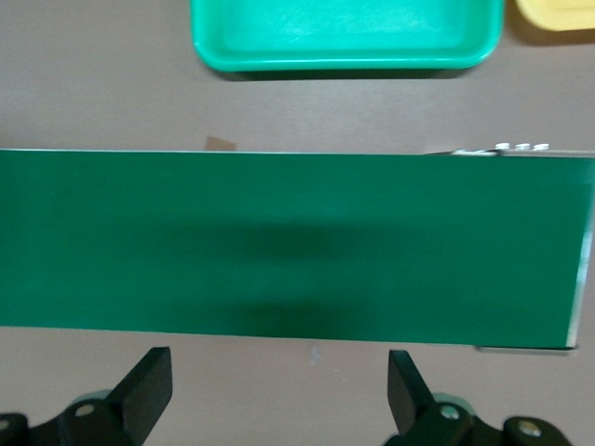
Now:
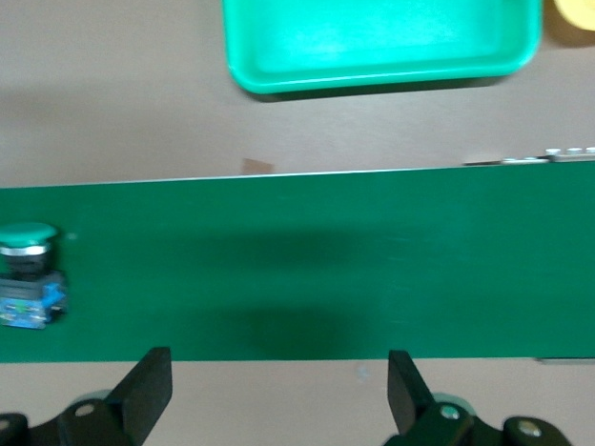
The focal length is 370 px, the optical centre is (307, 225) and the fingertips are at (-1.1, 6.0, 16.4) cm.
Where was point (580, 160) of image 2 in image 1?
[526, 155]
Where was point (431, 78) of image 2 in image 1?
[396, 66]
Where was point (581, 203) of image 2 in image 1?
[526, 197]
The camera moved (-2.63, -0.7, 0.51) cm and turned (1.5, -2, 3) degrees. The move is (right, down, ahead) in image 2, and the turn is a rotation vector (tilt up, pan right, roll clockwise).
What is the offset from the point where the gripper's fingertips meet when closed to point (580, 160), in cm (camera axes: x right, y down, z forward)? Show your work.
Match in image 1: (526, 155)
Lens distortion: small
With the camera's turn undone = (526, 155) rotated by (-1.5, 2, -3) degrees = (539, 152)
Parallax in x = 539 - 580 = -41 px
Pixels from centre = 539 - 307 = 232 px
Depth = (focal length · move right - pixels from centre · move ahead) / parallax = (370 · (-2.63) - 232 · 0.51) / (-41) = (-973.1 - 118.32) / (-41) = -1091.42 / (-41) = 26.6 cm
Right of the camera ≈ 19.8 cm
Down from the camera ≈ -4.7 cm
Offset = (right, down, depth) - fingertips = (19.8, -4.7, 26.6) - (-1.1, 6.0, 16.4) = (20.9, -10.7, 10.2) cm
Between the fingers? no
